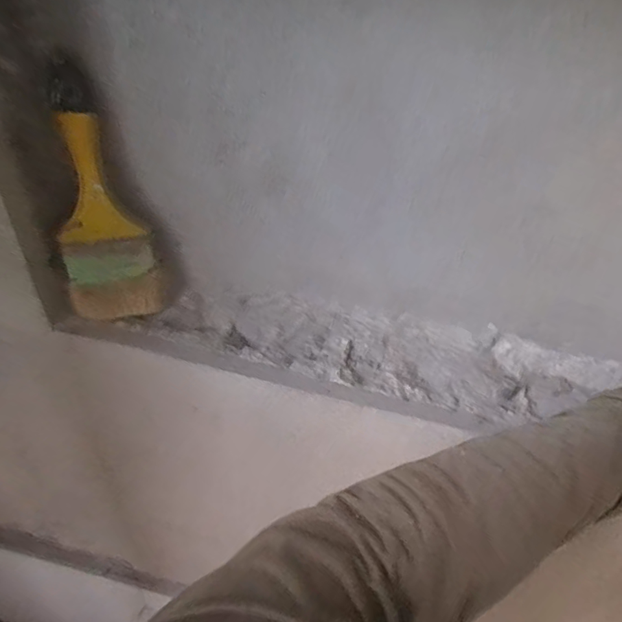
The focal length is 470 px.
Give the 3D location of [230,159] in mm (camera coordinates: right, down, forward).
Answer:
(-63, -120, 370)

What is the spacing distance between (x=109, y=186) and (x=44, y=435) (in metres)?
0.375

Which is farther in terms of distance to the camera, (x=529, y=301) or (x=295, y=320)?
(x=295, y=320)

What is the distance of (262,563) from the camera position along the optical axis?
0.818ft

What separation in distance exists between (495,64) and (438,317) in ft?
0.707

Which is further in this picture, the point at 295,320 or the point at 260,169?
the point at 295,320

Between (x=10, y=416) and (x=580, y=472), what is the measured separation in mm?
615

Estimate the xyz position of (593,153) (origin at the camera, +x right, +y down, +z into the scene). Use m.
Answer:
(0.185, -0.103, 0.307)

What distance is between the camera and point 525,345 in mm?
437

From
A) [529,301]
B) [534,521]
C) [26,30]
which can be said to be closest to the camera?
[534,521]

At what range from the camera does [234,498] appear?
0.502m

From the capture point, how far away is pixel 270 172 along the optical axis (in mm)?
371

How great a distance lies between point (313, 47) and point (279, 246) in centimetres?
16.3

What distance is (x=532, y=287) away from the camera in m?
0.393

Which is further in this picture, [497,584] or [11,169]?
[11,169]

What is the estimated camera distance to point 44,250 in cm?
39.6

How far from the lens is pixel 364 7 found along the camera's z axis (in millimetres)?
289

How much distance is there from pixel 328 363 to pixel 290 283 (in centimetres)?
8.4

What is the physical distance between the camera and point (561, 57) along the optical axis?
11.04 inches

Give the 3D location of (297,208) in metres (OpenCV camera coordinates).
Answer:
(-0.012, -0.086, 0.390)

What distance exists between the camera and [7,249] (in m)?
0.506

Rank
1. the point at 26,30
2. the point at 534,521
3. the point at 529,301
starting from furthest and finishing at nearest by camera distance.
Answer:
the point at 529,301
the point at 26,30
the point at 534,521

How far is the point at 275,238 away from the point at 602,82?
257mm
